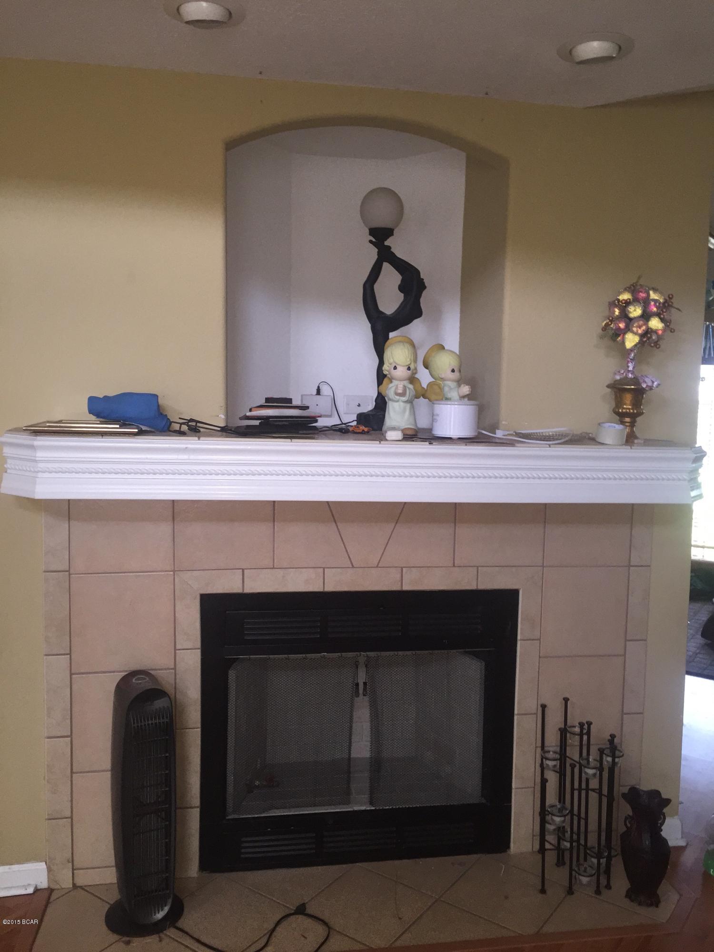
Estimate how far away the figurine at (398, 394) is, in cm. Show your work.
Edges: (397, 336), (405, 437)
True size ≈ 29.8 cm
Size in pixels = √((405 − 397)² + (437 − 336)²) = 101 px
Focal length ≈ 800 px
Depth = focal length × true size ÷ size in pixels = 800 × 29.8 ÷ 101 = 236.0 cm
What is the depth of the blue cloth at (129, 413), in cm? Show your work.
Edges: (87, 404), (170, 421)
True size ≈ 24.5 cm
Size in pixels = √((170 − 87)² + (421 − 404)²) = 85 px
Depth = focal length × true size ÷ size in pixels = 800 × 24.5 ÷ 85 = 230.6 cm
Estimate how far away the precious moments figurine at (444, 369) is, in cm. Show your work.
Edges: (438, 343), (438, 401)
True size ≈ 18.3 cm
Size in pixels = 401 − 343 = 58 px
Depth = focal length × true size ÷ size in pixels = 800 × 18.3 ÷ 58 = 252.4 cm
